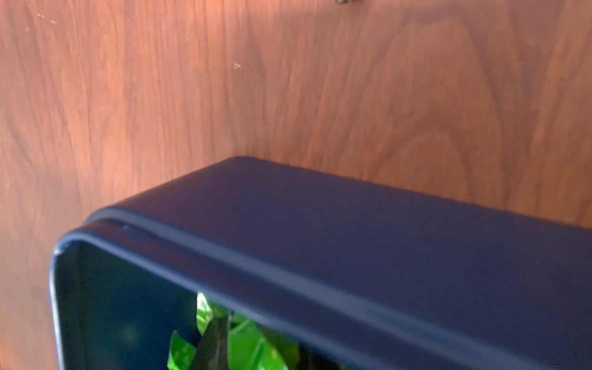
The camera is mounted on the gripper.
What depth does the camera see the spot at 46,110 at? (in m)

0.16 m

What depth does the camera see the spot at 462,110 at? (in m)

0.08 m

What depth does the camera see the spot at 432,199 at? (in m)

0.09 m

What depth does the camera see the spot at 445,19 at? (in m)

0.08 m

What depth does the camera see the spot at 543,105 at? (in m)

0.08 m

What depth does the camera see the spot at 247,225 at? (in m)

0.07 m

